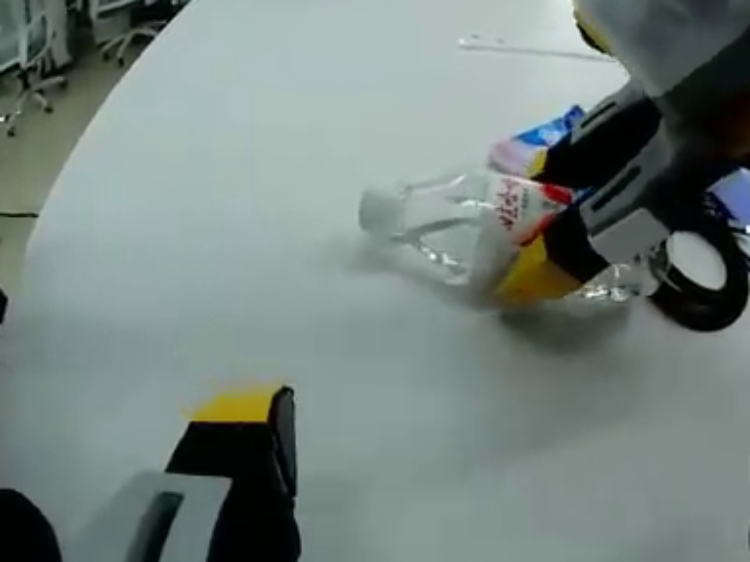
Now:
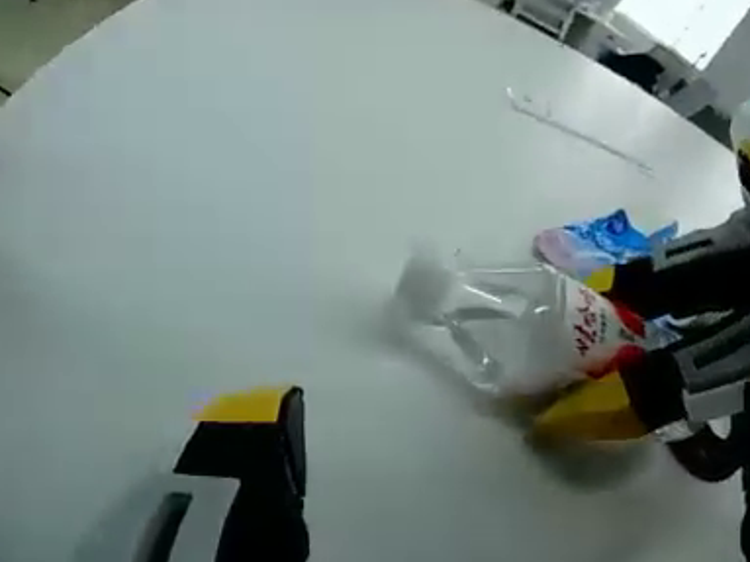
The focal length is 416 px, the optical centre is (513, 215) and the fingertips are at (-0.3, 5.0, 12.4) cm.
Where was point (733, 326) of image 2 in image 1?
[625, 169]
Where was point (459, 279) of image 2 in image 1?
[405, 200]
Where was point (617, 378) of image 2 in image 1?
[541, 241]
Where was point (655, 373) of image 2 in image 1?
[565, 227]
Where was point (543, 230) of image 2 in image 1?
[496, 142]
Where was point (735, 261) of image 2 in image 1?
[635, 114]
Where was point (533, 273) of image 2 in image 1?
[470, 178]
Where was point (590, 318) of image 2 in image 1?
[511, 199]
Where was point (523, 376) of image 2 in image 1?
[480, 265]
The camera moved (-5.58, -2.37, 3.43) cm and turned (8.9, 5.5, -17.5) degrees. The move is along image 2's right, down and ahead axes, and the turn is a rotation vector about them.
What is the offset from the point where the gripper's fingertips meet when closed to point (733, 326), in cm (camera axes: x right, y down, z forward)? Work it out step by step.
In image 1: (625, 169)
Lens distortion: too large to triangulate
Depth by eye ≈ 14.2 cm
Right of the camera ≈ 8.6 cm
Down from the camera ≈ 4.3 cm
Offset = (right, down, depth) - fingertips = (8.6, 4.3, 14.2) - (-0.3, 5.0, 12.4) = (8.9, -0.7, 1.8) cm
Would closing now pinch that exact spot? no
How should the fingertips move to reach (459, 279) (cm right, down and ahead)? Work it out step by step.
In image 1: (405, 200)
Lens distortion: small
With the camera's turn undone = (405, 200) rotated by (-8.9, -5.5, 17.5) degrees = (362, 225)
Disparity in x = 362 - 459 = -97 px
Pixels from centre = 362 - 513 = -151 px
Depth = (focal length * move right - pixels from centre * move ahead) / disparity = (416 * (-5.58) - (-151) * 3.43) / (-97) = (-2321.28 - (-517.93)) / (-97) = -1803.35 / (-97) = 18.6 cm
Right of the camera = (x - centre x) * depth / focal length = (459 - 513) * 18.6 / 416 = -2.4 cm
Down from the camera = (y - centre y) * depth / focal length = (279 - 215) * 18.6 / 416 = 2.9 cm
Offset = (right, down, depth) - fingertips = (-2.4, 2.9, 18.6) - (-0.3, 5.0, 12.4) = (-2.1, -2.1, 6.2) cm
Would closing now pinch that exact spot? no
